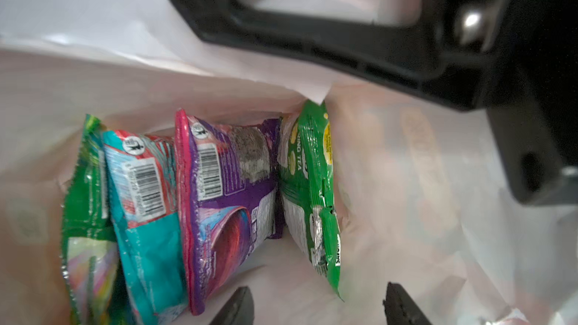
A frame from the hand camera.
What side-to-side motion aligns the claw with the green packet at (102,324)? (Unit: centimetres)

Looks like 11.7 centimetres left.

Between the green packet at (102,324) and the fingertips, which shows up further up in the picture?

The fingertips are further up in the picture.

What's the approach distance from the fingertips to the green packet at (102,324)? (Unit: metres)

Looks like 0.018 metres.

